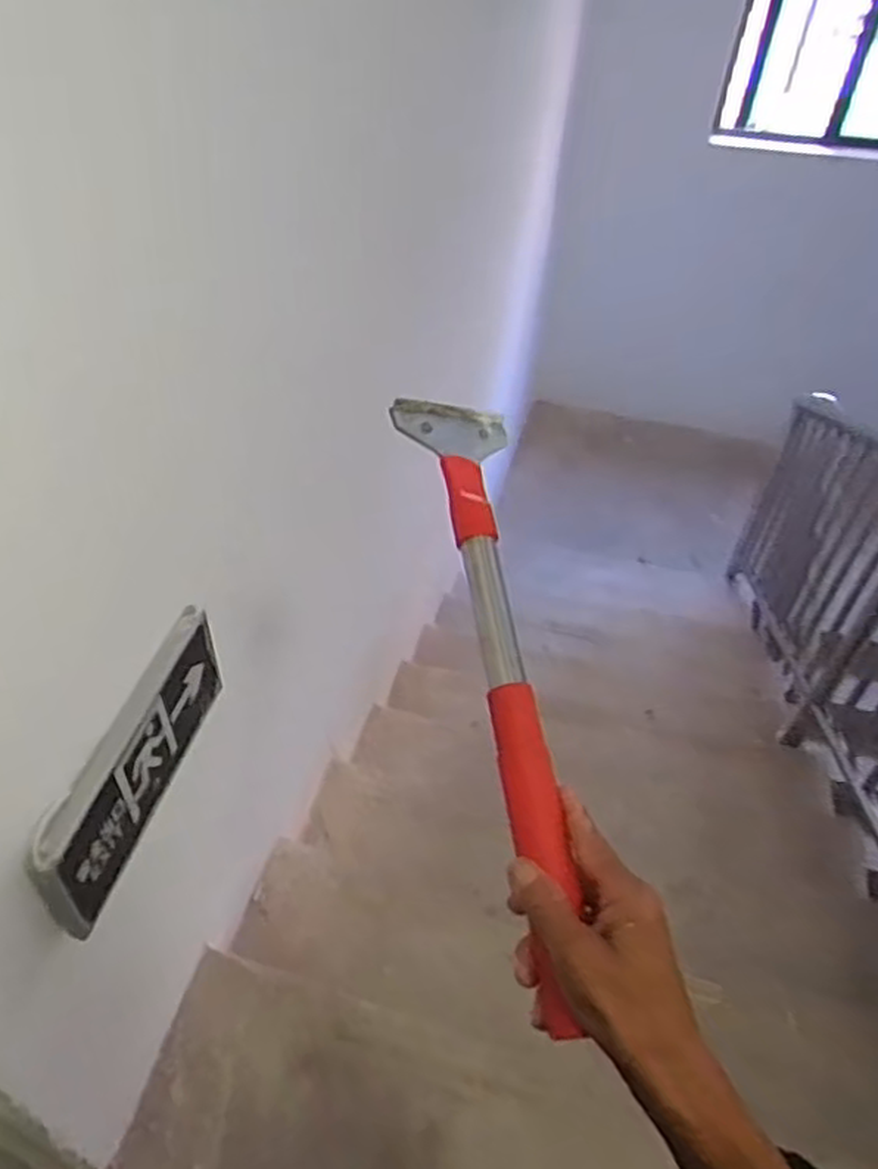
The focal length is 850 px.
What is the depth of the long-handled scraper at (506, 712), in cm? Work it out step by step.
Edge pixels: (425, 401), (583, 1035)
Actual size ≈ 36.9 cm
Size in pixels = √((583 - 425)² + (1035 - 401)²) = 653 px
Depth = focal length · actual size / size in pixels = 850 · 36.9 / 653 = 48.0 cm
